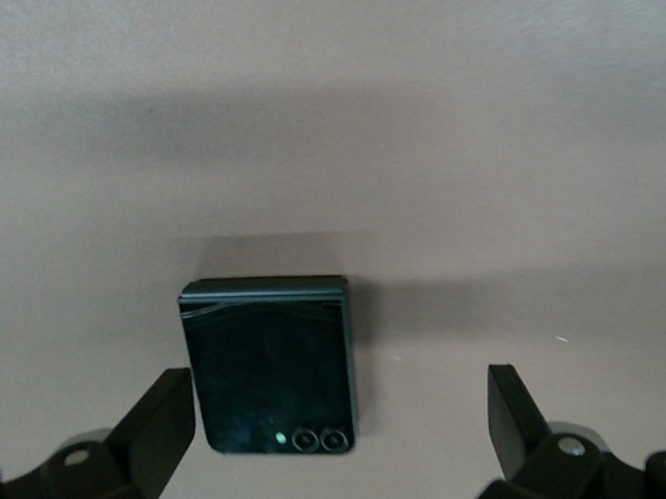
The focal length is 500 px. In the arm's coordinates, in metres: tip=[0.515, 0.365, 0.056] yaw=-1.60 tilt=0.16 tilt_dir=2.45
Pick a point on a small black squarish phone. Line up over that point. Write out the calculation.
Small black squarish phone: pixel (272, 362)
Going straight down, the gripper lands at: (361, 296)
Offset right in the image ≈ -0.037 m
Offset up in the image ≈ -0.024 m
Image right, in the arm's axes = (cos(yaw), sin(yaw)) = (cos(-1.60), sin(-1.60)) = (-0.029, -1.000)
Image up, in the arm's axes = (-sin(yaw), cos(yaw)) = (1.000, -0.029)
Move = offset right × image right + offset up × image up = -0.037 × (-0.029, -1.000) + (-0.024) × (1.000, -0.029) = (-0.023, 0.038) m
Goal = tip + move = (0.515, 0.365) + (-0.023, 0.038) = (0.492, 0.403) m
Distance to move = √((-0.023)² + 0.038²) = 0.044 m
Lined up before moving (within 0.02 m)? 0.044 ≥ 0.02, so no
